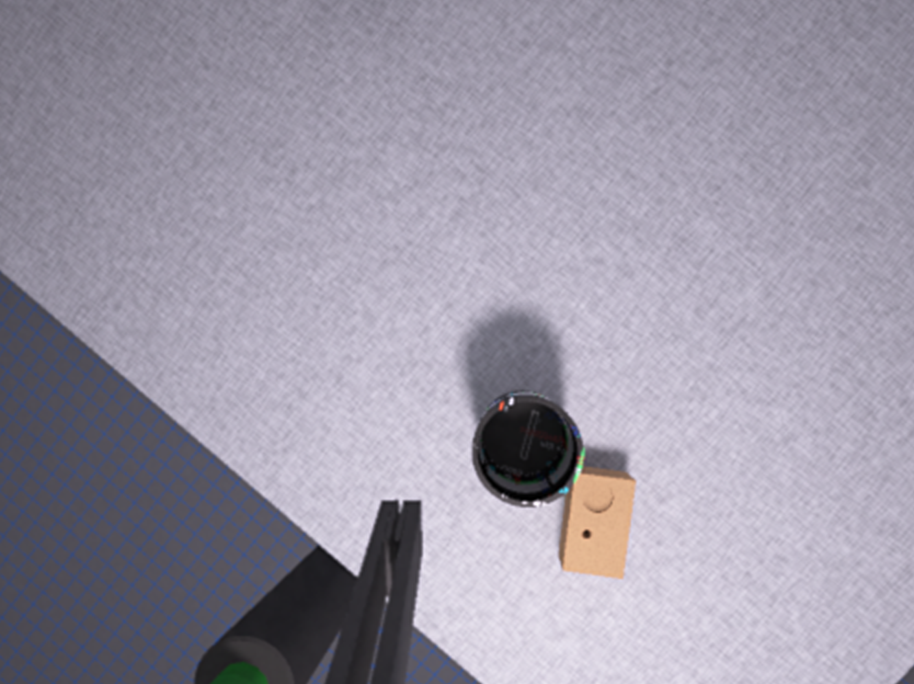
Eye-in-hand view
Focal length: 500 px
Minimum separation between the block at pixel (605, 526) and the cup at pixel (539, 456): 0.010 m
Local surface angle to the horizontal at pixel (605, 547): 0 deg
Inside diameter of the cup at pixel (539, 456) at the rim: 0.068 m
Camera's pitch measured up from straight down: 6 deg
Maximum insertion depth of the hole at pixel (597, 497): 0.004 m
